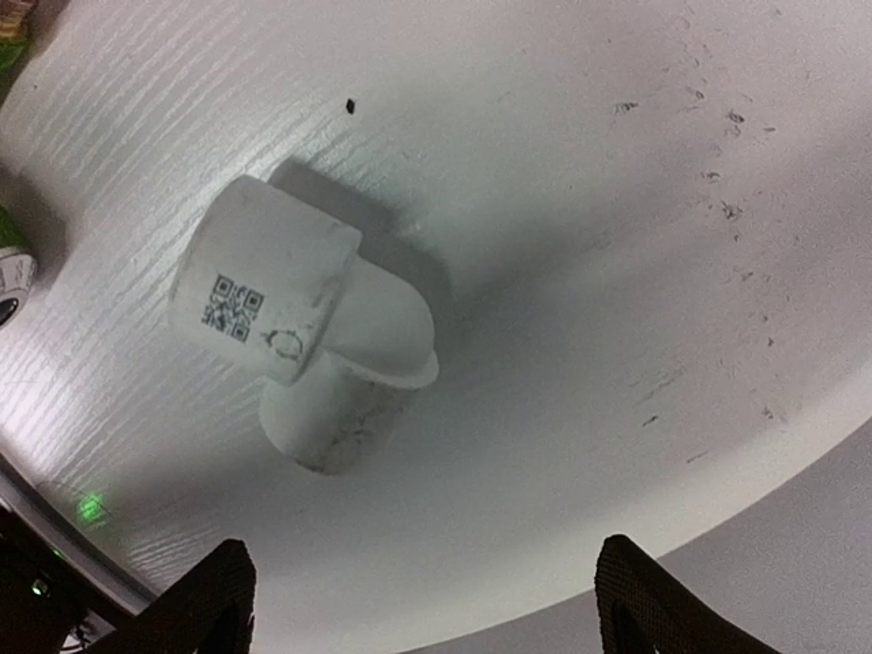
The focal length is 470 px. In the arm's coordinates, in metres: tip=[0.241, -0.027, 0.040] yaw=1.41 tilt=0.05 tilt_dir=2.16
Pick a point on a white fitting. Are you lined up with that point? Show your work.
White fitting: at (277, 293)
Going straight down, the gripper lands at: (426, 431)
Error right in the picture ≈ -0.029 m
Error up in the picture ≈ 0.056 m
Picture right, in the arm's axes = (cos(yaw), sin(yaw)) = (cos(1.41), sin(1.41)) = (0.160, 0.987)
Picture up, in the arm's axes = (-sin(yaw), cos(yaw)) = (-0.987, 0.160)
Move = error right × picture right + error up × picture up = -0.029 × (0.160, 0.987) + 0.056 × (-0.987, 0.160) = (-0.060, -0.020) m
New position = tip + move = (0.241, -0.027) + (-0.060, -0.020) = (0.181, -0.047) m
Distance to move = √((-0.060)² + (-0.020)²) = 0.063 m
Lined up (within 0.02 m)? 0.063 ≥ 0.02, so no
